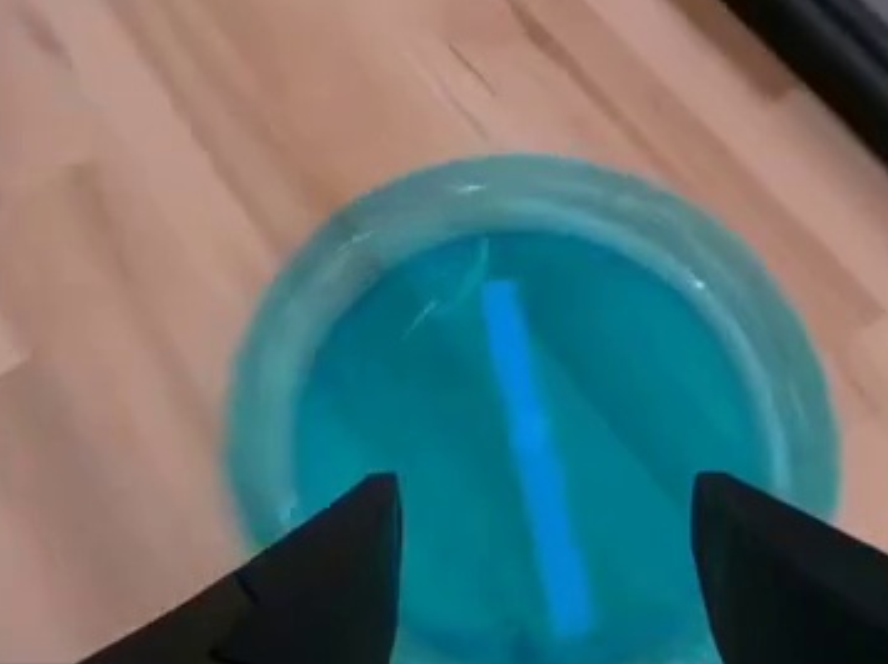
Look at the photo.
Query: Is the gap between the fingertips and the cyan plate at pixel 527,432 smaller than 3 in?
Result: No
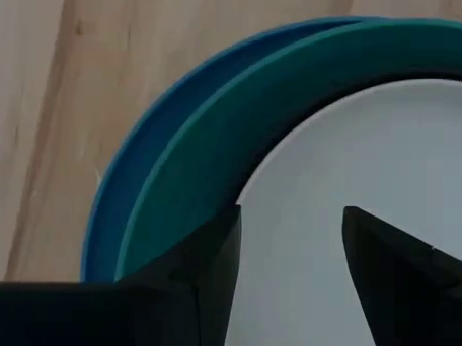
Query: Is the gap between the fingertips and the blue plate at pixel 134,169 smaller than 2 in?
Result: No
